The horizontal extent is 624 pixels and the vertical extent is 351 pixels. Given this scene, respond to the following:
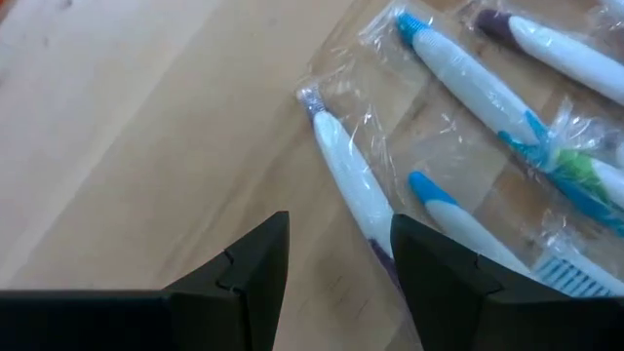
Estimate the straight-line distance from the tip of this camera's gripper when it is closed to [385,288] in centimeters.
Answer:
3.3

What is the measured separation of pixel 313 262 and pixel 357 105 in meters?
0.067

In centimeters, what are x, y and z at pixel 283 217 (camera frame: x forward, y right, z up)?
(10.1, -1.0, -1.3)

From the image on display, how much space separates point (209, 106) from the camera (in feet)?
0.437

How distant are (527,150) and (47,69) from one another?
0.204 metres

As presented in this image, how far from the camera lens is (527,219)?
4.93 inches

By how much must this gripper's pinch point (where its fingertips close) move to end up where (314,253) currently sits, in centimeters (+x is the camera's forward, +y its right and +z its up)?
(1.7, -1.0, -1.1)

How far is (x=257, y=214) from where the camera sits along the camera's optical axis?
128mm

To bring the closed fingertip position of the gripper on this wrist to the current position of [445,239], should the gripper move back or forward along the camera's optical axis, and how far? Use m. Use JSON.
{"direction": "back", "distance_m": 0.025}

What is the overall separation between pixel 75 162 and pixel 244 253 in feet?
0.342

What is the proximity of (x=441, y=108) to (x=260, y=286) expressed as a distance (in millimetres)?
104

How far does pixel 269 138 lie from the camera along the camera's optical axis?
0.431ft

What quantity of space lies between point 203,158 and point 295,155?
0.126ft

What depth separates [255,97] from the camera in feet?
0.437

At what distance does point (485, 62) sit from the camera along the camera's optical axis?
0.133 m

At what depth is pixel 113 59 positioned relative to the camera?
0.446 ft

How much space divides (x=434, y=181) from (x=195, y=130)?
0.101 meters

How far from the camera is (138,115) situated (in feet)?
0.437

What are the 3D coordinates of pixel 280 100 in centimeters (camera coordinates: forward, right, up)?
(13.3, -1.4, 3.3)

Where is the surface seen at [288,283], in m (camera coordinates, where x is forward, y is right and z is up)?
(0.125, -0.010, -0.041)

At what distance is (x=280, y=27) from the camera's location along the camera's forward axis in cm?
13.6

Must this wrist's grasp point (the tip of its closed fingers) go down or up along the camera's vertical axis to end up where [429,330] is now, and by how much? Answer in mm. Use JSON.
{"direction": "down", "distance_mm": 20}
